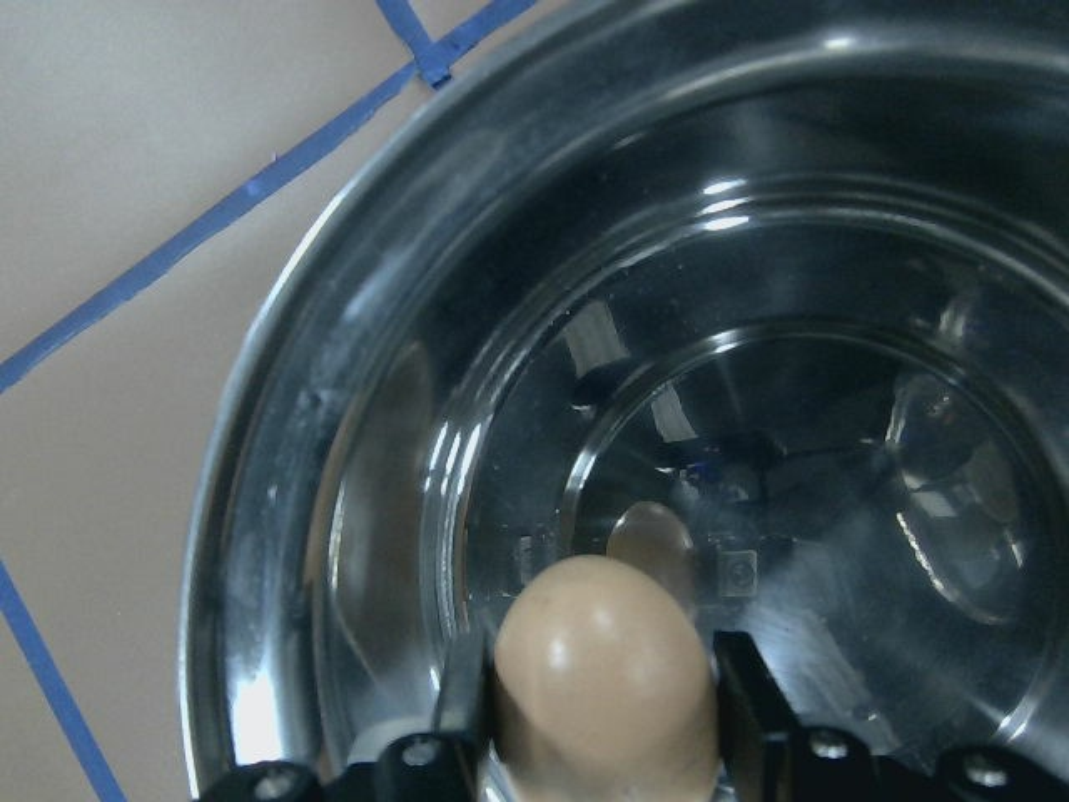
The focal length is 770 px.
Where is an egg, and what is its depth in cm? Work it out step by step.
Location: (603, 672)
Opposite edges: (495, 679), (712, 679)
Size in the image = 712 - 495 = 217 px
Real size ≈ 3.9 cm
Depth = focal length × real size / size in the image = 770 × 3.9 / 217 = 13.8 cm
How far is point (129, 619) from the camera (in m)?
0.280
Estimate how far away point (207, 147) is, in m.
0.280
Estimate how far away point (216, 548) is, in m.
0.138
